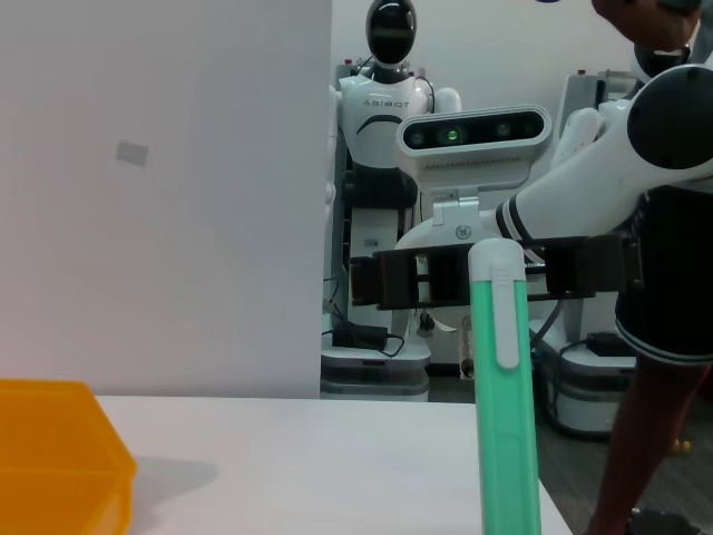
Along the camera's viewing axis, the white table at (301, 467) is 601 millimeters out.
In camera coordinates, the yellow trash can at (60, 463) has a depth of 463 millimeters.
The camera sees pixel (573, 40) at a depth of 2648 millimeters.
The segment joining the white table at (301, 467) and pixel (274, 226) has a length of 264 millimeters.
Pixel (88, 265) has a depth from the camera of 731 millimeters.
